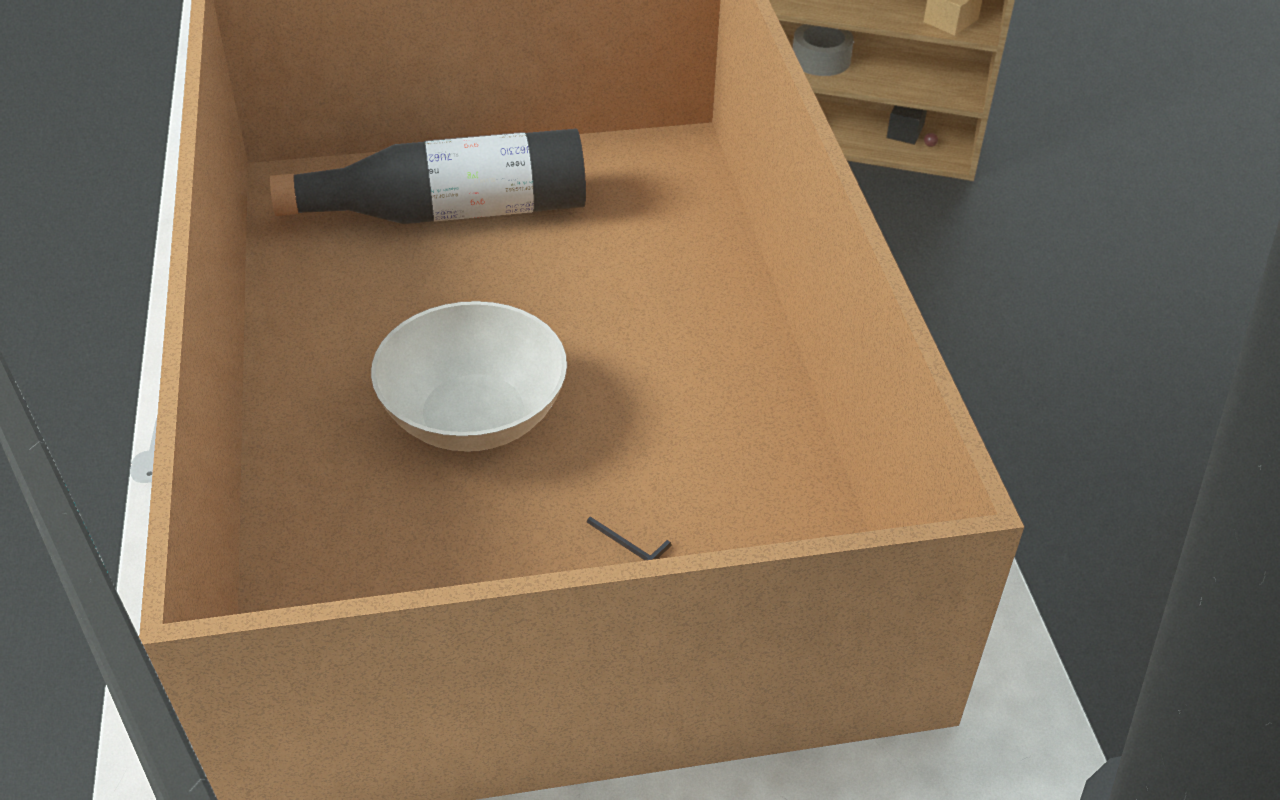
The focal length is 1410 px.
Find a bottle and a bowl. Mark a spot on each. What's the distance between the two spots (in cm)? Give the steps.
Bottle: at (446, 179), depth ≈ 104.3 cm
Bowl: at (469, 374), depth ≈ 95.9 cm
Difference across the image ≈ 14.8 cm
Depth difference = 104.3 − 95.9 = 8.4 cm
Distance = √(difference across the image² + depth difference²) = √(14.8² + 8.4²) = 17.0 cm
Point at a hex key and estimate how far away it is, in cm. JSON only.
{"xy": [627, 543], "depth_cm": 85.8}
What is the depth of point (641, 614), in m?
0.654
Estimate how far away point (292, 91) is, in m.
1.096
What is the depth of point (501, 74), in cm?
111.8
